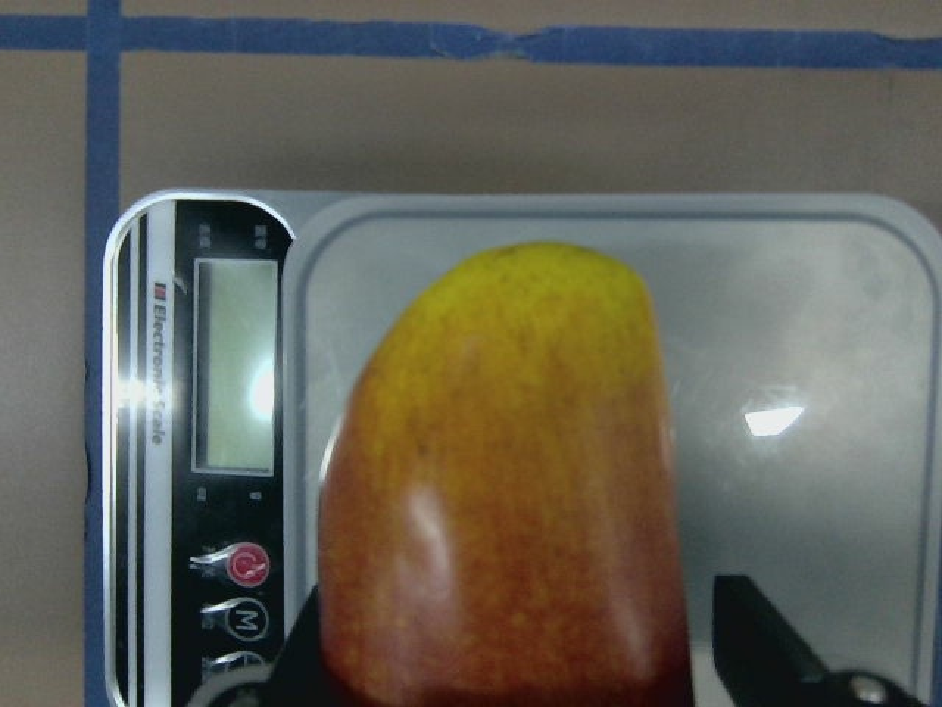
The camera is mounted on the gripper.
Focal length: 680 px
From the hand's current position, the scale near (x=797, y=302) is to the right.
